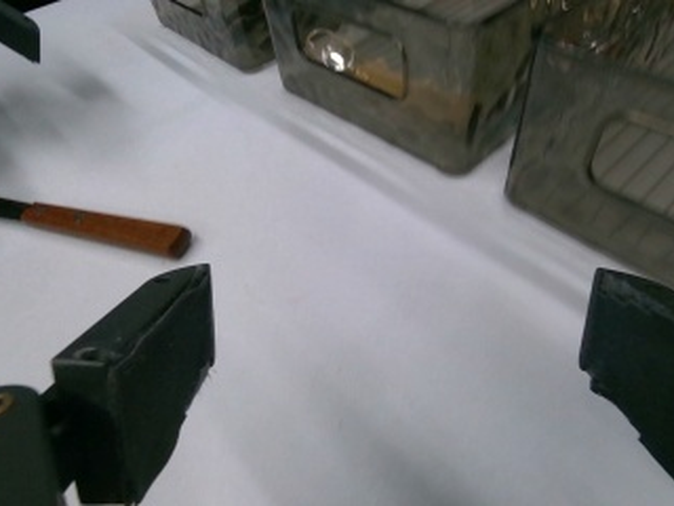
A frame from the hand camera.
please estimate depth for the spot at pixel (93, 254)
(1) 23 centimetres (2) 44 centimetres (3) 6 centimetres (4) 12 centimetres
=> 1
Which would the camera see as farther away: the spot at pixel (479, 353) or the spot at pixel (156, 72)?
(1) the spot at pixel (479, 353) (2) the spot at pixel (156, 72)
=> 2
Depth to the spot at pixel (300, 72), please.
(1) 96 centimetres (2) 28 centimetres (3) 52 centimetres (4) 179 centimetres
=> 2
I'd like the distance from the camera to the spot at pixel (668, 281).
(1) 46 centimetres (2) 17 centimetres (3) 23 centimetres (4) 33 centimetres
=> 2
